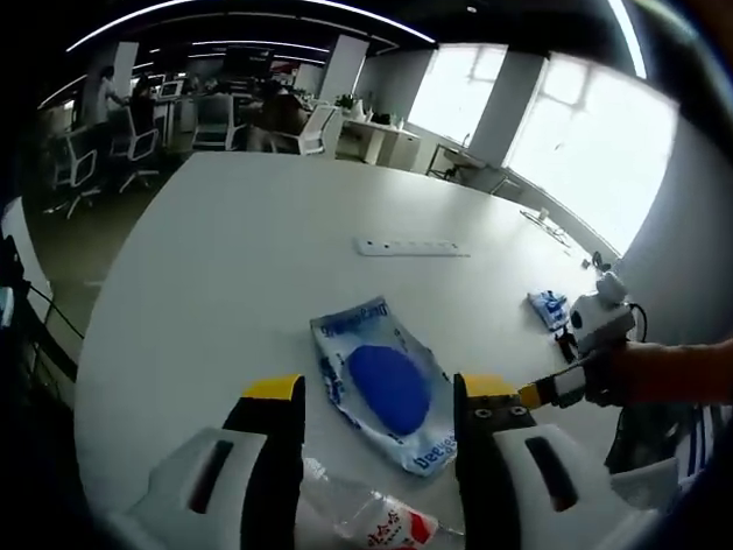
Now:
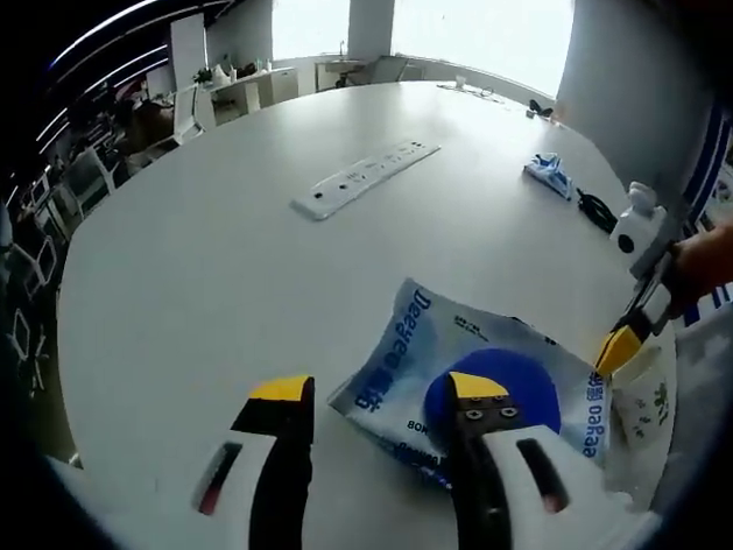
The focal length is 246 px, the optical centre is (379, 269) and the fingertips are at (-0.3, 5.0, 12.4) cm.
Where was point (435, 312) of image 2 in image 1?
[385, 319]
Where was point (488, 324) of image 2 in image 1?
[412, 344]
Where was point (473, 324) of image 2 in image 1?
[403, 338]
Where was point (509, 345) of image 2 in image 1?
[417, 362]
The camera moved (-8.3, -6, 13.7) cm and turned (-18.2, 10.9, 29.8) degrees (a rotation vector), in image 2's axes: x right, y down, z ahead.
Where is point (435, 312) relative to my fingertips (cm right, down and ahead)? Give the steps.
Match in image 1: (385, 319)
Lens distortion: small
Corrected for the turn = (385, 319) rotated by (18.2, -10.9, -29.8) degrees = (344, 246)
Parallax in x = 344 − 435 = -91 px
Pixels from centre = 344 − 379 = -35 px
Depth = (focal length × move right − pixels from centre × move ahead) ÷ parallax = (246 × (-8.3) − (-35) × 13.7) ÷ (-91) = (-2041.8 − (-479.5)) ÷ (-91) = -1562.3 ÷ (-91) = 17.2 cm
Right of the camera ≈ 4.0 cm
Down from the camera ≈ 3.1 cm
From the fingertips = (right, down, depth) − fingertips = (4.0, 3.1, 17.2) − (-0.3, 5.0, 12.4) = (4.3, -1.9, 4.8) cm
Between the fingers? no
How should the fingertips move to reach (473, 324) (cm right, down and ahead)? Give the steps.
Match in image 1: (403, 338)
Lens distortion: small
Corrected for the turn = (403, 338) rotated by (18.2, -10.9, -29.8) degrees = (368, 253)
Parallax in x = 368 − 473 = -105 px
Pixels from centre = 368 − 379 = -11 px
Depth = (focal length × move right − pixels from centre × move ahead) ÷ parallax = (246 × (-8.3) − (-11) × 13.7) ÷ (-105) = (-2041.8 − (-150.7)) ÷ (-105) = -1891.1 ÷ (-105) = 18.0 cm
Right of the camera ≈ 7.4 cm
Down from the camera ≈ 4.3 cm
From the fingertips = (right, down, depth) − fingertips = (7.4, 4.3, 18.0) − (-0.3, 5.0, 12.4) = (7.7, -0.7, 5.6) cm
Between the fingers? no
